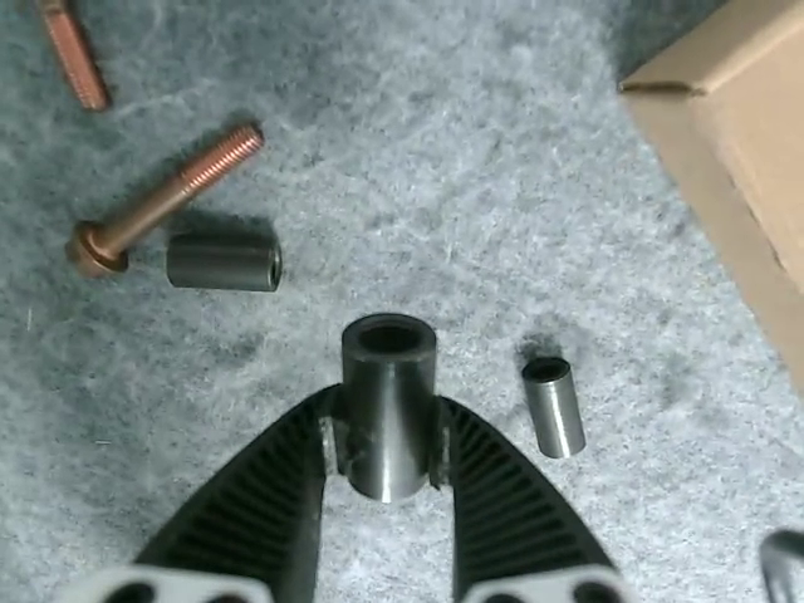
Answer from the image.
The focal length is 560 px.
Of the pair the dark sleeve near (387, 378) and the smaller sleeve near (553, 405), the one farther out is the smaller sleeve.
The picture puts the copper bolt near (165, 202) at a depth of 7 in.
